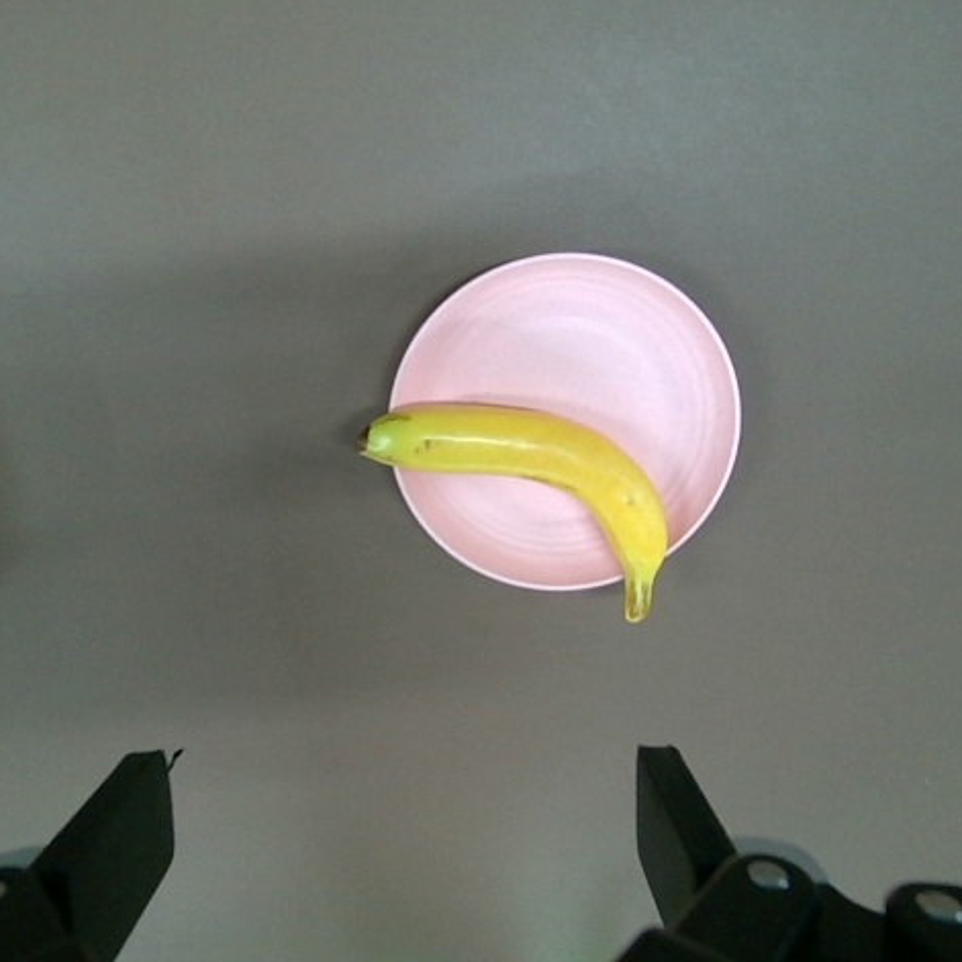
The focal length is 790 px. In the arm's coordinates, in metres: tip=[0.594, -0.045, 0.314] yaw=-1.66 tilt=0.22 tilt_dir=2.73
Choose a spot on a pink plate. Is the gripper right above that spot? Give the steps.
Pink plate: at (585, 338)
Spot straight below the gripper: (466, 421)
Offset right in the image ~ 0.066 m
Offset up in the image ~ 0.039 m
Image right, in the arm's axes = (cos(yaw), sin(yaw)) = (cos(-1.66), sin(-1.66)) = (-0.089, -0.996)
Image up, in the arm's axes = (-sin(yaw), cos(yaw)) = (0.996, -0.089)
Move = offset right * image right + offset up * image up = 0.066 * (-0.089, -0.996) + 0.039 * (0.996, -0.089) = (0.033, -0.069) m
Goal = tip + move = (0.594, -0.045) + (0.033, -0.069) = (0.627, -0.114) m
Length of the move = sqrt(0.033**2 + (-0.069)**2) = 0.076 m
Lined up (within 0.02 m)? 0.076 >= 0.02, so no
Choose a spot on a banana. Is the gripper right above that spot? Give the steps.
Banana: at (485, 440)
Spot straight below the gripper: (466, 421)
Offset right in the image ~ 0.010 m
Offset up in the image ~ -0.009 m
Image right, in the arm's axes = (cos(yaw), sin(yaw)) = (cos(-1.66), sin(-1.66)) = (-0.089, -0.996)
Image up, in the arm's axes = (-sin(yaw), cos(yaw)) = (0.996, -0.089)
Move = offset right * image right + offset up * image up = 0.010 * (-0.089, -0.996) + (-0.009) * (0.996, -0.089) = (-0.010, -0.009) m
Goal = tip + move = (0.594, -0.045) + (-0.010, -0.009) = (0.584, -0.054) m
Length of the move = sqrt((-0.010)**2 + (-0.009)**2) = 0.013 m
Lined up (within 0.02 m)? 0.013 < 0.02, so yes
